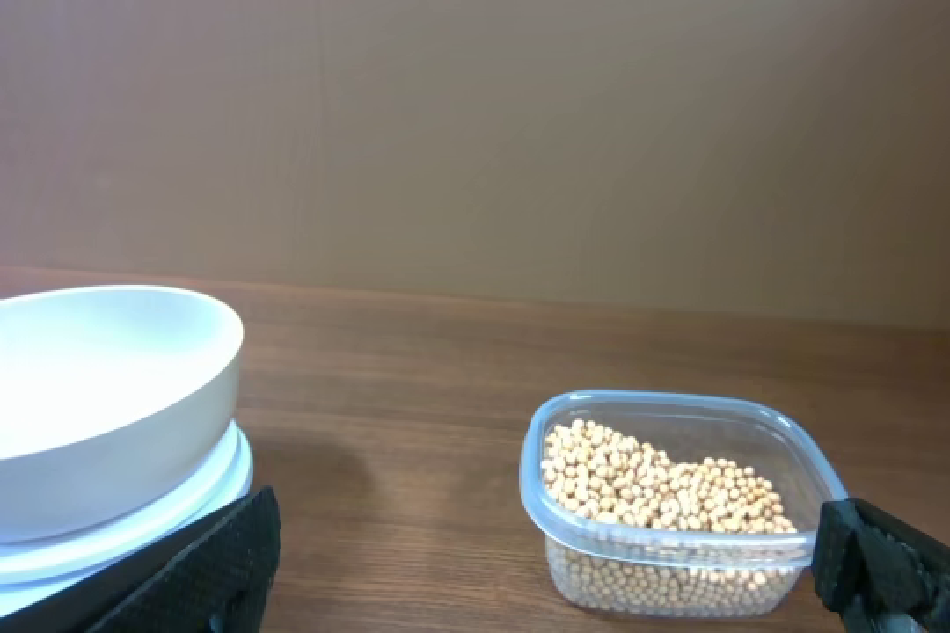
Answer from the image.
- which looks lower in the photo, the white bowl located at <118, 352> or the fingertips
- the fingertips
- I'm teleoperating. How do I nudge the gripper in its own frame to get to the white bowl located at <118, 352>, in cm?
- left: 27.3 centimeters / down: 9.4 centimeters / forward: 23.4 centimeters
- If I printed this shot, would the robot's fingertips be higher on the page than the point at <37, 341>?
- no
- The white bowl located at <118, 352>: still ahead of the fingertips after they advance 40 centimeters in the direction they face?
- no
